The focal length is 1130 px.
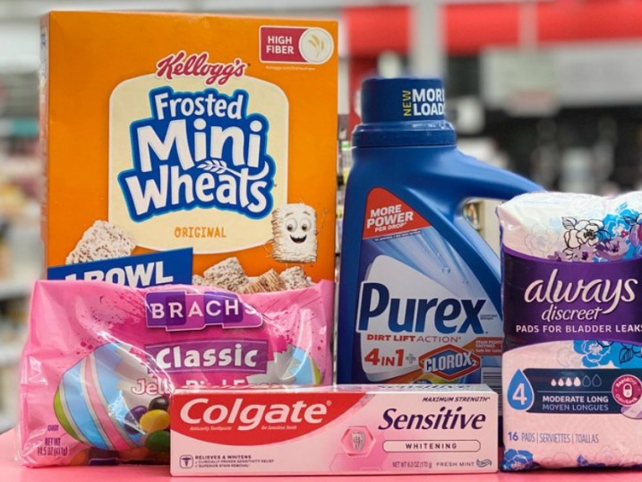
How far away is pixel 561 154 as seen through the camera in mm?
11546

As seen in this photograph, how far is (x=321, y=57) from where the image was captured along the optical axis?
3.74 feet

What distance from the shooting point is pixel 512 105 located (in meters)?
10.8

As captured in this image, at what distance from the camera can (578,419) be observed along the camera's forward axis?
3.18 ft

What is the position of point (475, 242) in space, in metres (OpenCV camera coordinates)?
(0.15, 0.00, 1.11)

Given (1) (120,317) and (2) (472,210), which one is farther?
(2) (472,210)

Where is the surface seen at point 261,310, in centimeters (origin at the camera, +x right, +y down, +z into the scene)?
(-6, 7, 109)

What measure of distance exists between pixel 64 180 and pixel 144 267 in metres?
0.12

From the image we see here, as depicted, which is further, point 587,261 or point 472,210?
point 472,210

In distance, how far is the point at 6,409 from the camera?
6339 millimetres

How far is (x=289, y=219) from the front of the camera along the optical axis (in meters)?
1.14

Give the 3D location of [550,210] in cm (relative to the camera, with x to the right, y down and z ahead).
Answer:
(20, -3, 99)

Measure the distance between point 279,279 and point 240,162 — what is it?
0.12m

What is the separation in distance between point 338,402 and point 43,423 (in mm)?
279

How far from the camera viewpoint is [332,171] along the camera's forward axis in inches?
45.2

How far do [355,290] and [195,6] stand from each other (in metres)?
9.38

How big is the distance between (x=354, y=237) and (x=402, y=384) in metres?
0.15

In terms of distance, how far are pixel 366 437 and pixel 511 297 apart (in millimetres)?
176

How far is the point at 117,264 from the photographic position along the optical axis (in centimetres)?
111

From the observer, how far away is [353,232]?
3.69ft
